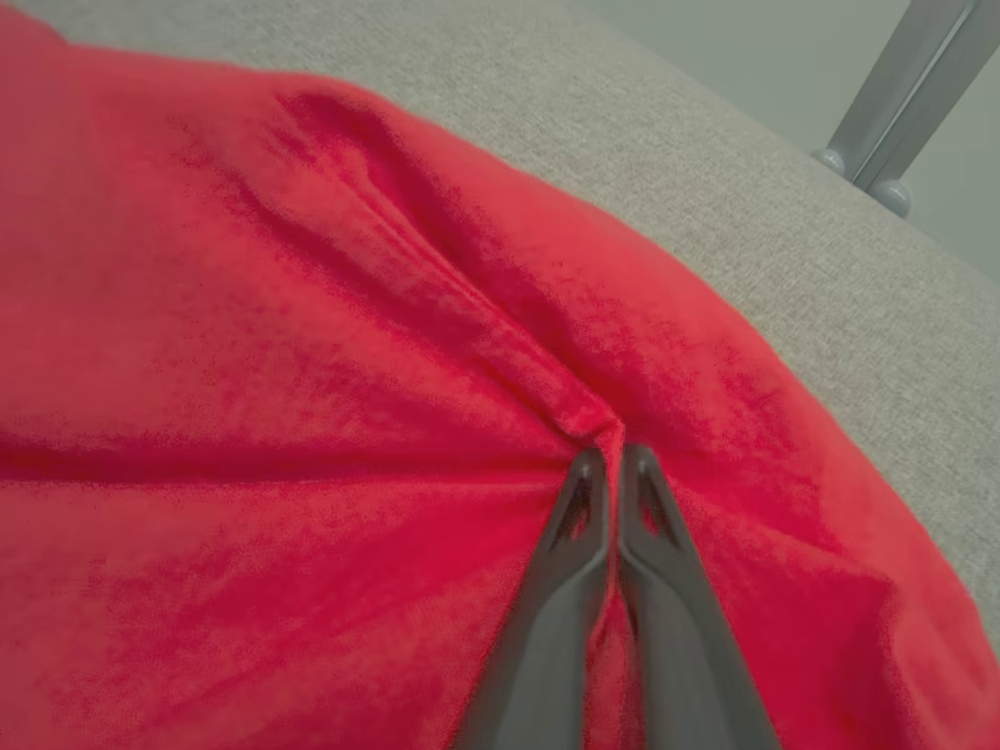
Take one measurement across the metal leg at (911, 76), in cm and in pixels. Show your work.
Physical size ≈ 7.2 cm
Endpoints: (878, 57), (956, 102)
Apparent size = √((956 − 878)² + (102 − 57)²) = 90 px
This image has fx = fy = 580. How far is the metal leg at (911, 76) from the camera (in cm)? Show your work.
Depth = focal length × physical size / apparent size = 580 × 7.2 / 90 = 46.4 cm
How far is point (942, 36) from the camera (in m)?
0.428
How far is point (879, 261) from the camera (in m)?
0.211
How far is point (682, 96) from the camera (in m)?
0.255
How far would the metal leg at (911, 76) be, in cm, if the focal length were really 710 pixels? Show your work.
Depth = focal length × physical size / apparent size = 710 × 7.2 / 90 = 56.8 cm
